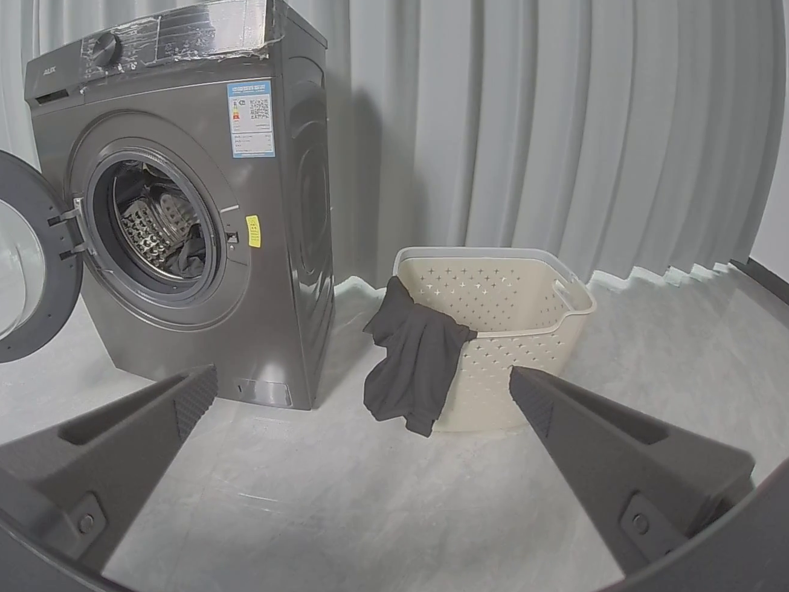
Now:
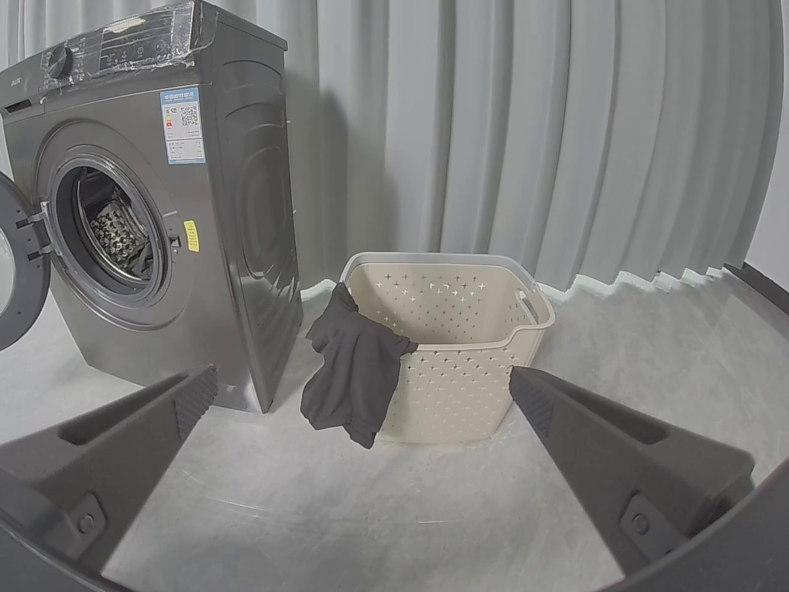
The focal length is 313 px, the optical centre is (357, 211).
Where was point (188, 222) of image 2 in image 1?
[250, 217]
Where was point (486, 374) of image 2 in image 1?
[533, 360]
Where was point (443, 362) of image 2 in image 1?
[497, 349]
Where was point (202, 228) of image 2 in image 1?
[267, 223]
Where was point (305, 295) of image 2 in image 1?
[337, 291]
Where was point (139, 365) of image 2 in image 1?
[168, 366]
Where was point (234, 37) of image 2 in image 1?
[295, 32]
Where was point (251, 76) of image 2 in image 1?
[305, 72]
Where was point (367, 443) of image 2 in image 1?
[426, 432]
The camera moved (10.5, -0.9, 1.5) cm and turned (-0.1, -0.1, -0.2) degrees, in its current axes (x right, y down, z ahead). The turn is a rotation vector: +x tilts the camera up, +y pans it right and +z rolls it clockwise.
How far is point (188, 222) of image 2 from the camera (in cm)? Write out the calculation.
In image 1: (250, 217)
Lens distortion: too large to triangulate
Depth ~ 47.4 cm
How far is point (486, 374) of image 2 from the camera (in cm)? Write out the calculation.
In image 1: (533, 360)
Lens distortion: too large to triangulate
Depth ~ 49.9 cm
